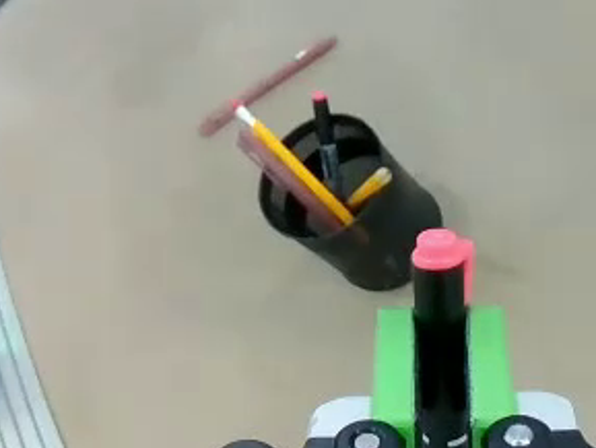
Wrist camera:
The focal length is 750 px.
The point at (159, 79) from the point at (275, 306), distance?
A. 5.2 inches B. 11.1 inches C. 16.3 inches D. 7.6 inches
-> B
Estimate how far the point at (277, 438) lies from the point at (153, 444) in the physical scene.
A. 14.0 inches B. 4.3 inches C. 7.8 inches D. 25.1 inches
-> B
Camera distance of the point at (460, 275)?
A. 1.1 inches B. 2.4 inches C. 5.1 inches D. 0.5 inches
-> C
What's the spatial distance between the point at (460, 275) and the point at (429, 147)?
A. 8.9 inches B. 16.0 inches C. 52.6 inches D. 29.0 inches
-> B
Along the viewing direction, how far away is the point at (277, 438)?
A. 52.0 inches B. 84.5 inches C. 32.0 inches D. 19.7 inches
-> D
From the camera, how far is the point at (533, 56)?
A. 20.2 inches B. 11.5 inches
-> A
Which is the more faraway one, the point at (159, 79) or the point at (429, 147)?
A. the point at (159, 79) B. the point at (429, 147)
-> A
If I'm looking through this camera, how far away is the point at (275, 306)?
A. 11.5 inches B. 21.4 inches
-> B
